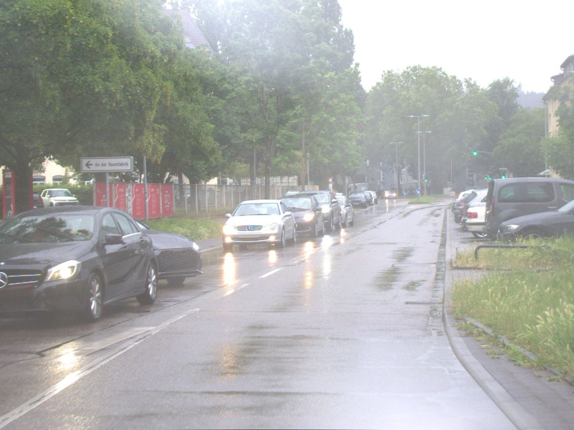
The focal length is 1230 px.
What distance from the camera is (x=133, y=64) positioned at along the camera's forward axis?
34.4m

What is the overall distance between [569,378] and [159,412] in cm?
327

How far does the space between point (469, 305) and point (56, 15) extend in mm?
18899

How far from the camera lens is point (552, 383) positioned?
383 inches

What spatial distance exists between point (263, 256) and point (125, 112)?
626 cm

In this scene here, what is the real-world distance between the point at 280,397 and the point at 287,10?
149 feet

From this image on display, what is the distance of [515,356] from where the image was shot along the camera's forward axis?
37.6ft

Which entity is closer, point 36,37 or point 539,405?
point 539,405

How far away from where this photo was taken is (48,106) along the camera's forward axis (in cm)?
3243

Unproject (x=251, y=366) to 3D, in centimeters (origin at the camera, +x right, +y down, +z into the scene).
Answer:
(-33, 138, 1122)

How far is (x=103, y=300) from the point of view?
48.9ft

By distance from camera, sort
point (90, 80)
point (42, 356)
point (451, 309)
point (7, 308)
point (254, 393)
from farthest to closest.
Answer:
1. point (90, 80)
2. point (451, 309)
3. point (7, 308)
4. point (42, 356)
5. point (254, 393)

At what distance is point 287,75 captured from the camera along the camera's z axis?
5387 centimetres

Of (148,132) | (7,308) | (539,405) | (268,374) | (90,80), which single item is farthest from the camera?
(148,132)

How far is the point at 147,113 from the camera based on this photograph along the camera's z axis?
119ft

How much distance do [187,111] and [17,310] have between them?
127 ft

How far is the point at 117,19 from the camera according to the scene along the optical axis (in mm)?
36373

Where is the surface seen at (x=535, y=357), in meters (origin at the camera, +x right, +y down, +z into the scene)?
(2.21, 1.26, 10.96)

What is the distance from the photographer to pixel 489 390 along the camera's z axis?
9709 mm

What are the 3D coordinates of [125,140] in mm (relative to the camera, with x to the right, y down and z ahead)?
(-4805, -2210, 36391)

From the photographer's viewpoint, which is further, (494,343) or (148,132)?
(148,132)

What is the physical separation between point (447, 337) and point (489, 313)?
0.91 metres

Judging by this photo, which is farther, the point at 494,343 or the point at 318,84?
the point at 318,84
